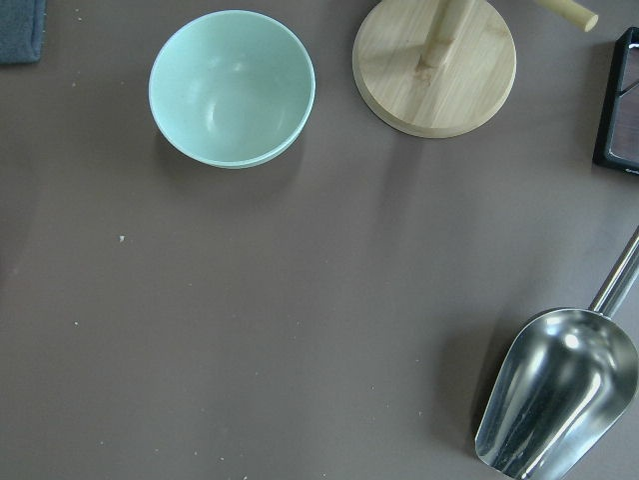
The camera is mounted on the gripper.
Question: What depth would a depth sensor at the camera report for the shiny metal scoop at column 559, row 401? Reply in plain English.
Answer: The shiny metal scoop at column 559, row 401 sits 36.3 cm from the camera.

Question: Tell me the distance from the viewpoint to the spot at column 217, row 309. Reply in plain English.
Answer: The spot at column 217, row 309 has a depth from the camera of 40.2 cm.

Question: Tell me the distance from the viewpoint to the spot at column 147, row 140. Reply in plain English.
Answer: Looking through the camera, the spot at column 147, row 140 is about 42.8 cm away.

Question: Compute the depth of the spot at column 264, row 55 in camera coordinates. Reply in plain English.
Answer: The spot at column 264, row 55 has a depth from the camera of 40.4 cm.

Question: What distance is the spot at column 64, row 356 from the camera at? Reply in plain English.
Answer: Measured from the camera, the spot at column 64, row 356 is 39.8 cm away.

Question: What is the direct line distance between the shiny metal scoop at column 559, row 401 and the spot at column 264, row 55? Reply in plain English.
Answer: The vector from the shiny metal scoop at column 559, row 401 to the spot at column 264, row 55 has a length of 37.6 cm.

Question: Please tell me the depth of the spot at column 132, row 235 as seen from the camera. Reply in plain English.
Answer: The distance between the lens and the spot at column 132, row 235 is 41.4 cm.

Question: Estimate the distance that separates the spot at column 580, row 335 and the spot at column 147, row 140. Reply in plain English.
Answer: From the spot at column 580, row 335 to the spot at column 147, row 140 it is 40.9 cm.

